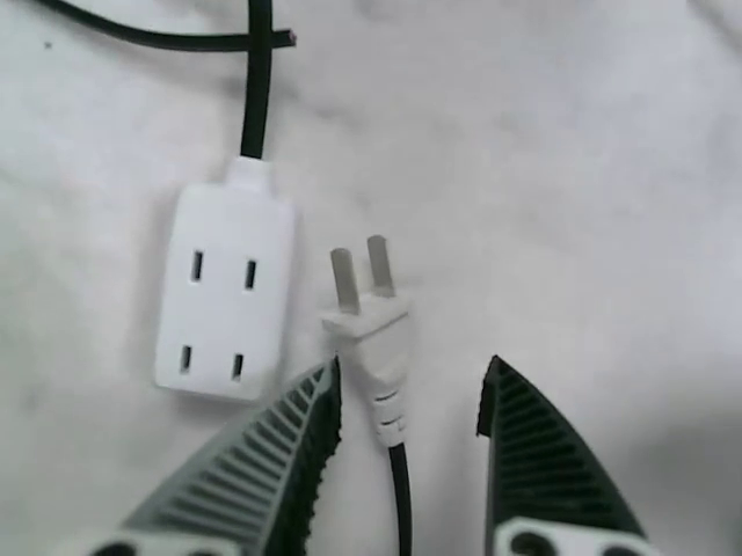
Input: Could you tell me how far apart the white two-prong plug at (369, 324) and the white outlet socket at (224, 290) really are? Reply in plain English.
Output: approx 3.9 centimeters
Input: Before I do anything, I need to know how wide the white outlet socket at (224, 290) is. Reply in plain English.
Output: 3.2 centimeters, roughly.
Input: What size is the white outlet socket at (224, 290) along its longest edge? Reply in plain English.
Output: My estimate is 6.3 centimeters.
